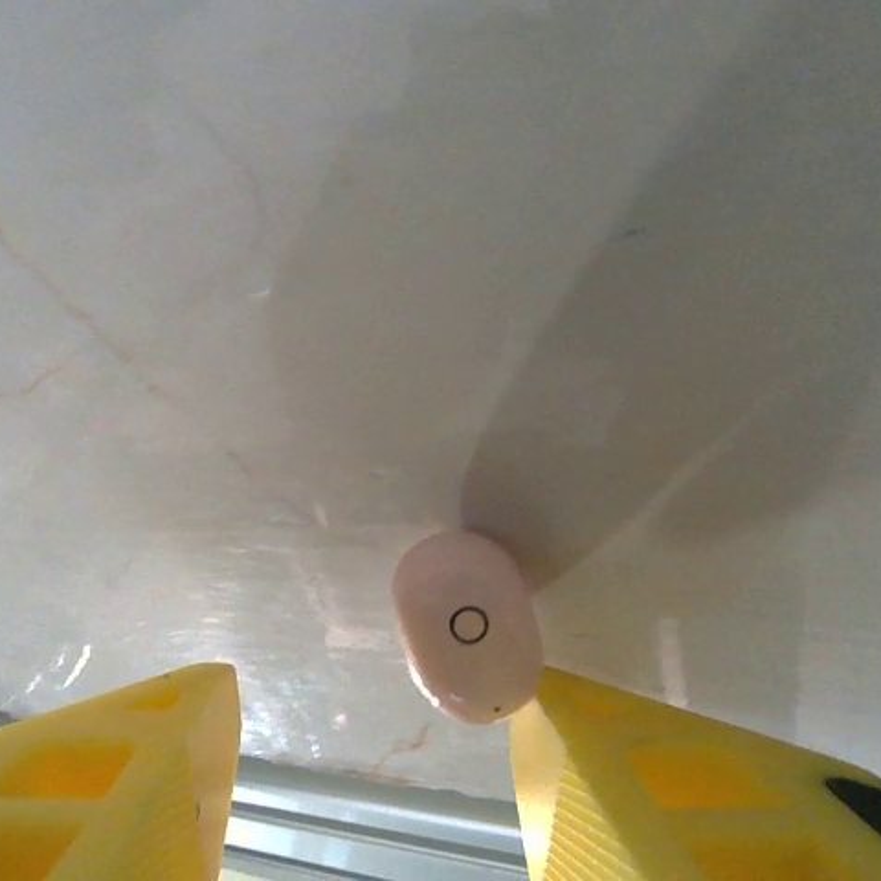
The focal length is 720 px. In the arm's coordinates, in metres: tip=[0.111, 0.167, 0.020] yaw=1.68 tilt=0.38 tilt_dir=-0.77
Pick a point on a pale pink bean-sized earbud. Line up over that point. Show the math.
Pale pink bean-sized earbud: at (465, 630)
Where the gripper would land: (399, 628)
Gap right in the picture ~ 0.010 m
Gap up in the picture ~ 0.019 m
Picture right, in the arm's axes = (cos(yaw), sin(yaw)) = (cos(1.68), sin(1.68)) = (-0.109, 0.994)
Picture up, in the arm's axes = (-sin(yaw), cos(yaw)) = (-0.994, -0.109)
Move = gap right * picture right + gap up * picture up = 0.010 * (-0.109, 0.994) + 0.019 * (-0.994, -0.109) = (-0.020, 0.008) m
Target = tip + move = (0.111, 0.167) + (-0.020, 0.008) = (0.091, 0.175) m
Distance to move = sqrt((-0.020)**2 + 0.008**2) = 0.022 m
Lined up already (within 0.02 m)? 0.022 >= 0.02, so no
